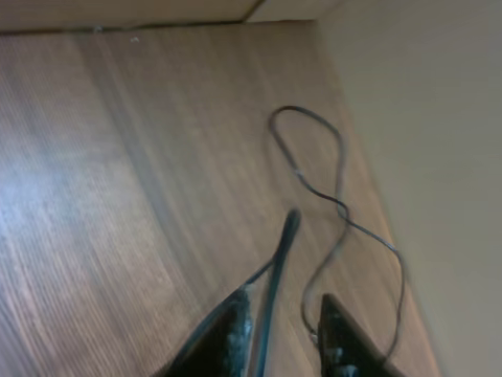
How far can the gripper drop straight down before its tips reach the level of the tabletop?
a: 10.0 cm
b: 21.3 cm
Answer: b: 21.3 cm
